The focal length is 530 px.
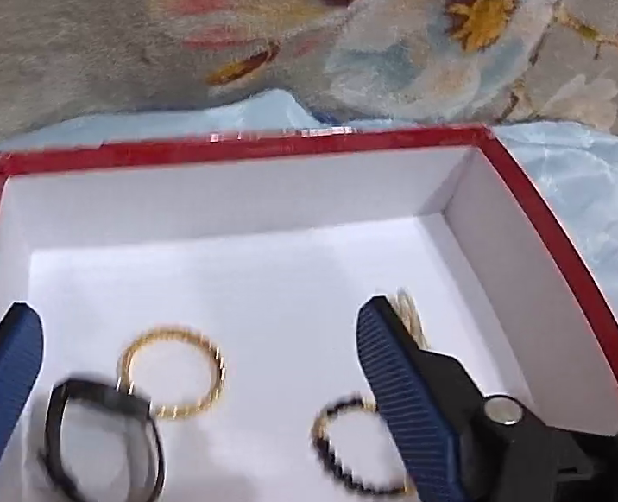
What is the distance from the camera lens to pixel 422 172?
1.227 ft

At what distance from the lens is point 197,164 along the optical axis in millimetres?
307

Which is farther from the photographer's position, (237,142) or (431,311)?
(431,311)

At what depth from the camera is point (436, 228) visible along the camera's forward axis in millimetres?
412

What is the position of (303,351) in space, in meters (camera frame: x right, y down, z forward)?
(-0.002, 0.062, 0.325)

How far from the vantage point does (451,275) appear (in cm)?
38.6

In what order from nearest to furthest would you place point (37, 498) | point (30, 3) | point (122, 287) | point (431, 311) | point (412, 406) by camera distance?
1. point (412, 406)
2. point (37, 498)
3. point (30, 3)
4. point (122, 287)
5. point (431, 311)

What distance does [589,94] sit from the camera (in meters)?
0.511

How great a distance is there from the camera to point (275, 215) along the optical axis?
36.3cm

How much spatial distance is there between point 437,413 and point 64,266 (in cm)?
30.1

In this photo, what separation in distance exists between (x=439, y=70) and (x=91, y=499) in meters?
0.399

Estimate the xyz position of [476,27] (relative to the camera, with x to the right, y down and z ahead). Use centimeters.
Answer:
(14.2, -17.1, 38.9)

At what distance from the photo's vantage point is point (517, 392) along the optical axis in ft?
1.096

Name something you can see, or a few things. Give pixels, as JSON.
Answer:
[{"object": "gold ring bracelet", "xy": [173, 370]}, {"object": "dark bead bracelet", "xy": [356, 454]}, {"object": "black band", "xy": [102, 454]}]

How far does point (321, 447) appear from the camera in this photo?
28.6 cm

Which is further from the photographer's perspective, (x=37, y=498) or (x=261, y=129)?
(x=261, y=129)

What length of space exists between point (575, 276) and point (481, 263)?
0.094 meters

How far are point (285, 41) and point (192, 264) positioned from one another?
16.9 centimetres
